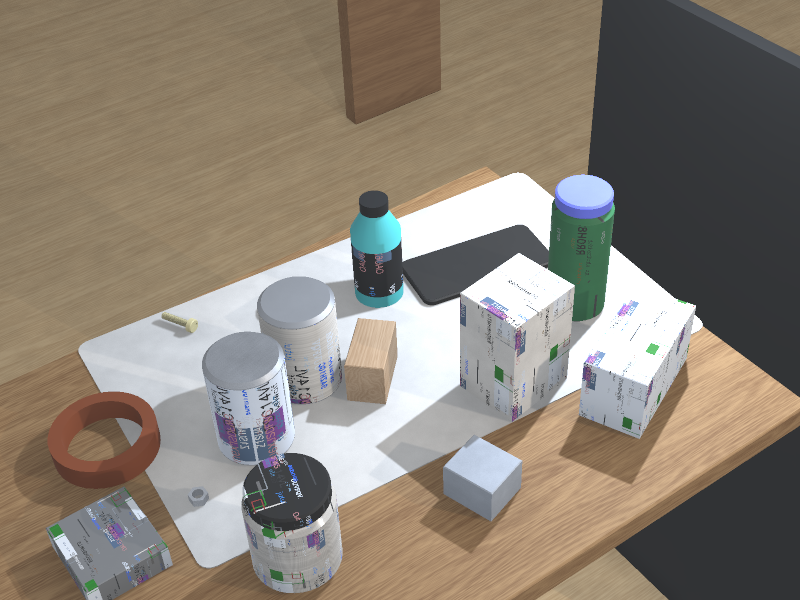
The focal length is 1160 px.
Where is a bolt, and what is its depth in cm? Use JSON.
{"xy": [188, 324], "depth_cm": 121.9}
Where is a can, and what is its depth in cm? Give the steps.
Position in the image: (249, 397)
Opposite edges: (210, 405), (288, 390)
Apparent size = √((288 - 210)² + (405 - 390)²) = 79 px
Real size ≈ 7.1 cm
Distance = focal length × real size / apparent size = 1160 × 7.1 / 79 = 104.3 cm
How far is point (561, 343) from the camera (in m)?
1.11
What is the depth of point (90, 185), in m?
2.81
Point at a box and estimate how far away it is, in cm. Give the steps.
Position in the image: (515, 335)
Opposite edges: (506, 417), (520, 254)
Apparent size = √((520 - 506)² + (417 - 254)²) = 164 px
Real size ≈ 15.7 cm
Distance = focal length × real size / apparent size = 1160 × 15.7 / 164 = 111.0 cm
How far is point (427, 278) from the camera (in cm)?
126.9
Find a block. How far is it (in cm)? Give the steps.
Position in the image: (482, 477)
Opposite edges: (451, 459), (513, 495)
Apparent size = √((513 - 451)² + (495 - 459)²) = 72 px
Real size ≈ 6.5 cm
Distance = focal length × real size / apparent size = 1160 × 6.5 / 72 = 104.7 cm
